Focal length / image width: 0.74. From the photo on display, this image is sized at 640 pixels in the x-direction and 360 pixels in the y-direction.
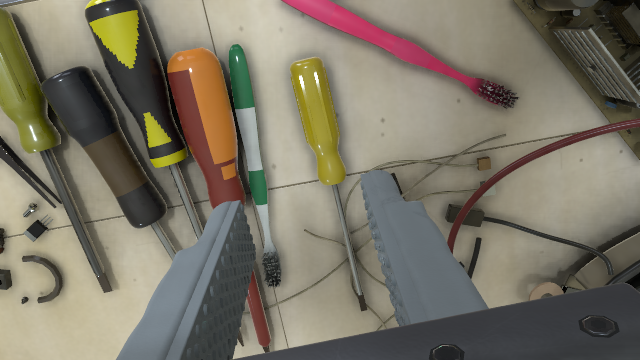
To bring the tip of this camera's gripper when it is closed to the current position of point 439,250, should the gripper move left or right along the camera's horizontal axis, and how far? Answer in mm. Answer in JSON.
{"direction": "right", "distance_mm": 34}

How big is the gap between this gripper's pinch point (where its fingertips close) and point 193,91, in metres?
0.158

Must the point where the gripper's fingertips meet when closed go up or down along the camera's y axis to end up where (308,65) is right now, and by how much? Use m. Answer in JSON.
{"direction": "up", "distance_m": 0.089}

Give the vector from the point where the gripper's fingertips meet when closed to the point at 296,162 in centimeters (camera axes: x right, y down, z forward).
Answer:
(-1.3, -2.7, 17.2)

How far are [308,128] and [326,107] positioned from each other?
0.064 ft

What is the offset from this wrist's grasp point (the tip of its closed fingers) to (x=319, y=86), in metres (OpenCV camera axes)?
(0.005, -0.076, 0.133)

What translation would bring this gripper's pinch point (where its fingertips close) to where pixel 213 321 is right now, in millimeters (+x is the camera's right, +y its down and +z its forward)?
(-22, 22, -66)

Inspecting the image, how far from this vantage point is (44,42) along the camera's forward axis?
12.88 inches

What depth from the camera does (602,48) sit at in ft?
0.928

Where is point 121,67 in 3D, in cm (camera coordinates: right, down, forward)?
(-12.5, -7.1, 30.1)

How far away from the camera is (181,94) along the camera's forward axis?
1.008 ft

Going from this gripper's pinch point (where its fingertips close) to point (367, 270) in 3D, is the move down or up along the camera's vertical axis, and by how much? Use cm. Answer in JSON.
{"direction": "down", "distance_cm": 6.0}

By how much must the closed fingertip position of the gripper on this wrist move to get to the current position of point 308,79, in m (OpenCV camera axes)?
(-0.003, -0.080, 0.131)

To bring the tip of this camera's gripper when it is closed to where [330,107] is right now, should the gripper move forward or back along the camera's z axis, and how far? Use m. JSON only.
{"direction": "forward", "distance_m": 0.142}

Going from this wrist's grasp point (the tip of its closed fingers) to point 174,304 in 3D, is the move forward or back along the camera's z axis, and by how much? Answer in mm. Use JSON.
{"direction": "back", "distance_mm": 69}

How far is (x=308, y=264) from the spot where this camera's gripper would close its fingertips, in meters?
0.207

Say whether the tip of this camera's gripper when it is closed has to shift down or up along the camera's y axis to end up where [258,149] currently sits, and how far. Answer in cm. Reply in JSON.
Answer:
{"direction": "up", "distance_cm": 3.6}

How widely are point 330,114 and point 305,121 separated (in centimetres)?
1.8

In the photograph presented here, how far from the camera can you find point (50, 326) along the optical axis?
39.7 centimetres

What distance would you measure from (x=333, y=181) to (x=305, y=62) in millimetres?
85
